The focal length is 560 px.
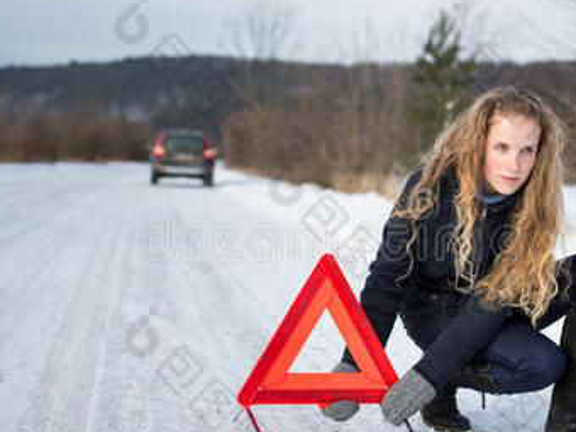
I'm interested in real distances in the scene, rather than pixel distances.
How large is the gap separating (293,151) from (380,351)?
56.2 feet

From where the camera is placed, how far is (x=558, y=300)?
6.81 ft

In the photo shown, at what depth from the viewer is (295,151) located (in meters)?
18.6

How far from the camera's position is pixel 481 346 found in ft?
6.17

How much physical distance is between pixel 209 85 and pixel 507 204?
66.9 feet

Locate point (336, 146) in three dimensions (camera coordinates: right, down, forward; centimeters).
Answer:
(128, -180, 1436)

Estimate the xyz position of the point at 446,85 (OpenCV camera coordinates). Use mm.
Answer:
(5711, -4688, 19568)

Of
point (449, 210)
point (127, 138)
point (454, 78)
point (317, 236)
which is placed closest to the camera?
point (449, 210)

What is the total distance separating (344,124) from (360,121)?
549 mm

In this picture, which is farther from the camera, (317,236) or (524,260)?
(317,236)

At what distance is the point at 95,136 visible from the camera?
45.9m

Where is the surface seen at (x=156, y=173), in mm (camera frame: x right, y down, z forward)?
(-3996, -1302, 17629)

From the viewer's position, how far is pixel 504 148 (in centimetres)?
199

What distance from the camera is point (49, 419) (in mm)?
2341

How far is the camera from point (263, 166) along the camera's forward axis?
24071 mm

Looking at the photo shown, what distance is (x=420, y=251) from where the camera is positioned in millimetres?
2139

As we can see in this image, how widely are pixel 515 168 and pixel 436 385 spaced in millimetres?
830

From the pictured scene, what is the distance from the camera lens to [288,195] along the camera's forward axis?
1434cm

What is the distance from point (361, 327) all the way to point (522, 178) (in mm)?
822

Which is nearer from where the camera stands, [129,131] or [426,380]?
[426,380]

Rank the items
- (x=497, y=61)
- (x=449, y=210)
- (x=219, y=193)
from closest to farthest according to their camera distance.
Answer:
(x=449, y=210), (x=497, y=61), (x=219, y=193)

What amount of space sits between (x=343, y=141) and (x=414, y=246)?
12.1 meters

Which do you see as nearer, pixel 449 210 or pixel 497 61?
pixel 449 210
